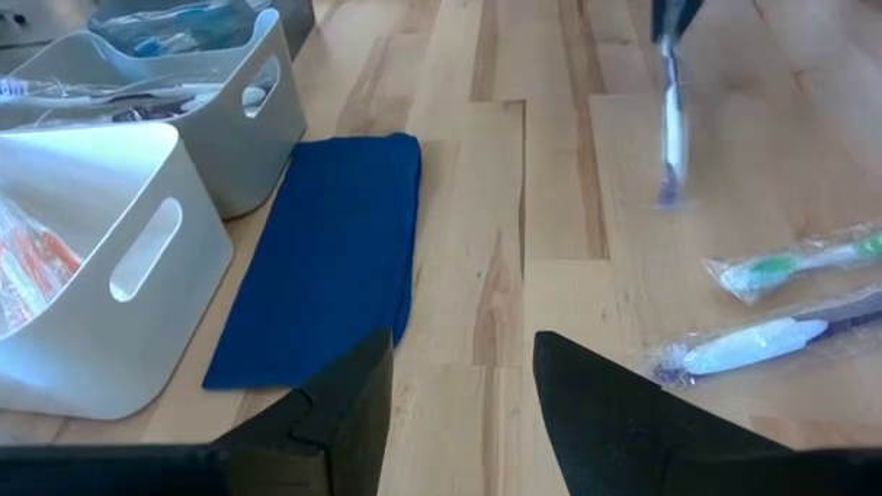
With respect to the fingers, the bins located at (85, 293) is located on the left.
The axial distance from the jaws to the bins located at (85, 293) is 71 mm.
